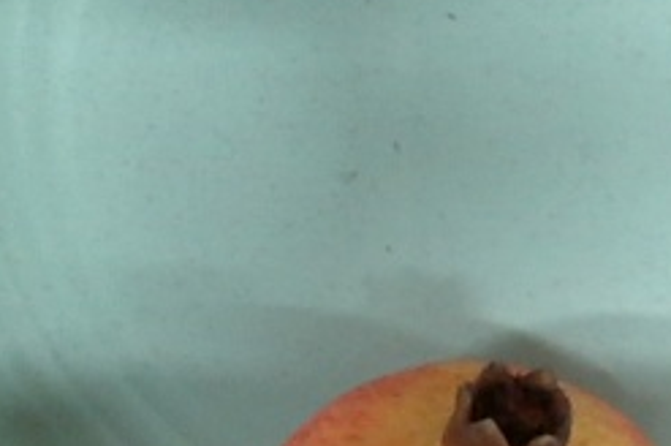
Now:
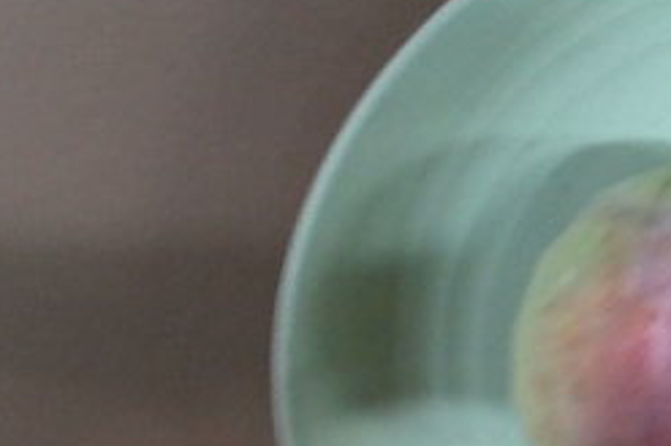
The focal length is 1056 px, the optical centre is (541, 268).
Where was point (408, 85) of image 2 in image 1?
out of view
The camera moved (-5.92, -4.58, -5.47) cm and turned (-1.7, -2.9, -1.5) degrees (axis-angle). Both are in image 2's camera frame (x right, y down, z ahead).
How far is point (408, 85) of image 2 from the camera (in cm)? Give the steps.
In image 1: out of view, so can't triangulate
Depth by eye ≈ 19.9 cm
